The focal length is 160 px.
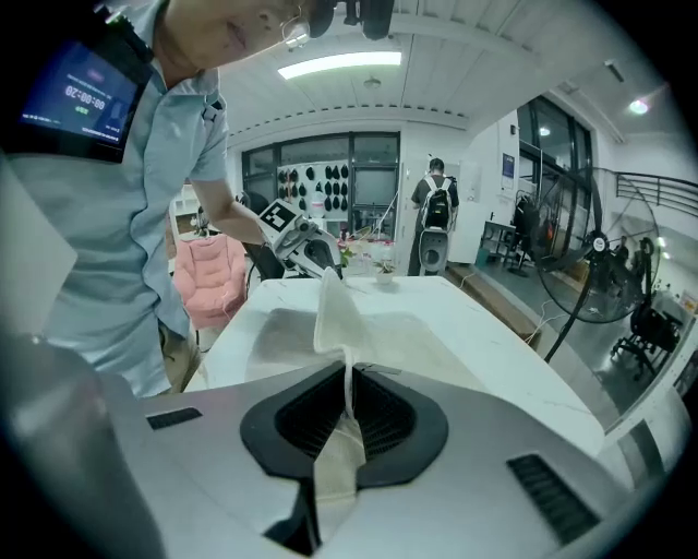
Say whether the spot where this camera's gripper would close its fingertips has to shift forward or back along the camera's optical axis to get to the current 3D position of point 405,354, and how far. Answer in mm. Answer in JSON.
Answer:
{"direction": "forward", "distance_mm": 187}

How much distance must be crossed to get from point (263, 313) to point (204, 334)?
144.0cm

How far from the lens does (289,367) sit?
10.10 inches

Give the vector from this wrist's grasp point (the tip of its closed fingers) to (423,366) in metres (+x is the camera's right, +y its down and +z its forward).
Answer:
(0.140, 0.098, 0.159)

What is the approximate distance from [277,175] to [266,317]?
3.92 metres

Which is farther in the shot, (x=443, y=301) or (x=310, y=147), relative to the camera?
(x=310, y=147)

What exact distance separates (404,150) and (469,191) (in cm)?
132.6

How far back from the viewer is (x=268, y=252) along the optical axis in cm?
102.2

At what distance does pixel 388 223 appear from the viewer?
3133 millimetres

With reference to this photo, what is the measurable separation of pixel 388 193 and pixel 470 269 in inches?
81.15

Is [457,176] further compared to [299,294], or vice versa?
[457,176]

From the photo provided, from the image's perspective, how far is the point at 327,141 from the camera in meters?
2.74

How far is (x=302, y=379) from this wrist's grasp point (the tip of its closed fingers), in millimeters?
30

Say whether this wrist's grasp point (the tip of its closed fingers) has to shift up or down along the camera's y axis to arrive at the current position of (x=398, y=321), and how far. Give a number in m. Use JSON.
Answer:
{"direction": "down", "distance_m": 0.040}

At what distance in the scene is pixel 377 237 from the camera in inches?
122.38

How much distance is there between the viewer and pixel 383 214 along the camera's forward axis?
3.12 m

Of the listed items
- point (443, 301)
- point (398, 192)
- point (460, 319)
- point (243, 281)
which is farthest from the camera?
point (398, 192)

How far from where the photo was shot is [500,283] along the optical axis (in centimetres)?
174.9

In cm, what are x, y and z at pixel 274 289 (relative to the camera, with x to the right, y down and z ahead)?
(-24.8, 2.3, 50.9)

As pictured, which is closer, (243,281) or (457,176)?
(243,281)

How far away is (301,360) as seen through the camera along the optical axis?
0.887ft

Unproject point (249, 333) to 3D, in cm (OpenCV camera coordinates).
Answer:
(-22.3, 11.1, 32.2)

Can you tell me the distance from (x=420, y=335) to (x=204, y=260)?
5.924ft

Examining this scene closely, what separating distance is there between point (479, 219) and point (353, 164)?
2.52 metres

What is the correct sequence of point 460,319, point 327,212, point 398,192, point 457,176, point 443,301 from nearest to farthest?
point 460,319 < point 443,301 < point 457,176 < point 398,192 < point 327,212

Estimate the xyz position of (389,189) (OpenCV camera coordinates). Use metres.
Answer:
(0.779, -1.838, 2.932)

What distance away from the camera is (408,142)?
89.55 inches
